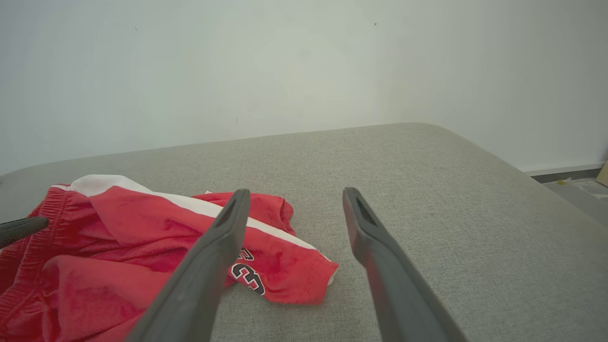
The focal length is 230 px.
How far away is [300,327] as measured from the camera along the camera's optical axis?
178 millimetres

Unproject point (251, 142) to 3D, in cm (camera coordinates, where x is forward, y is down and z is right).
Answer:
(46.4, -9.3, -10.6)

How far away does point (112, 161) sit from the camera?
17.29 inches

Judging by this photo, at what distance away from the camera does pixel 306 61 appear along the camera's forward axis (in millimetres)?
584

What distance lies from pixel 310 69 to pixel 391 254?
2.012 ft

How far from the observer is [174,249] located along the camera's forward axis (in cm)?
20.5

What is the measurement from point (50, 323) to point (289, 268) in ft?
0.611

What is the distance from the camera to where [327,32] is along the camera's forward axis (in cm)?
55.5

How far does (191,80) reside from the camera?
594 mm

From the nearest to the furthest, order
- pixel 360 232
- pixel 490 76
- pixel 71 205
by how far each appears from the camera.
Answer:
1. pixel 360 232
2. pixel 71 205
3. pixel 490 76

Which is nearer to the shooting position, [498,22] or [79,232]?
[79,232]

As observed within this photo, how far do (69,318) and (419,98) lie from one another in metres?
0.767

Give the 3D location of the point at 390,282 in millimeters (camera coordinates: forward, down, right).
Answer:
(68, 28, 25)

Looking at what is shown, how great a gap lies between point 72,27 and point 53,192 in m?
0.584

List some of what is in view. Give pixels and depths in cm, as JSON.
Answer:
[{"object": "shorts", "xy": [119, 242], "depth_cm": 20.9}, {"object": "printed leg hem", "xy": [285, 280], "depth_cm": 18.6}]

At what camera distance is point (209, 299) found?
6.6 centimetres

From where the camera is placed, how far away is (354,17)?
0.542 meters
